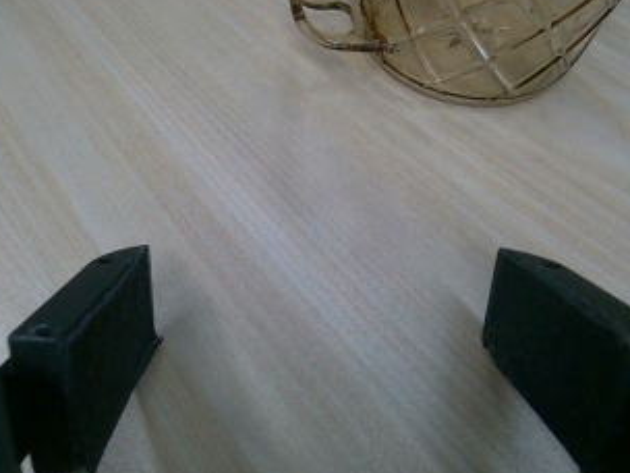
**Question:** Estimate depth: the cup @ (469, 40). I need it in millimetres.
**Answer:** 130 millimetres

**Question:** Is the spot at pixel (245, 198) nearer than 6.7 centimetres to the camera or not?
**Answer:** no

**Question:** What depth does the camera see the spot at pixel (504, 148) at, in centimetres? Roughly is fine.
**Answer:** 14 centimetres

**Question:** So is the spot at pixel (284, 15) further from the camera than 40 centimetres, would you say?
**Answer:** no

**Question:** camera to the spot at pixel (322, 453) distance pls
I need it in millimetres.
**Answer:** 94 millimetres

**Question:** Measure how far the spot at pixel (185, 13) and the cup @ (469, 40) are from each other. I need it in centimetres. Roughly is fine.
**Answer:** 10 centimetres

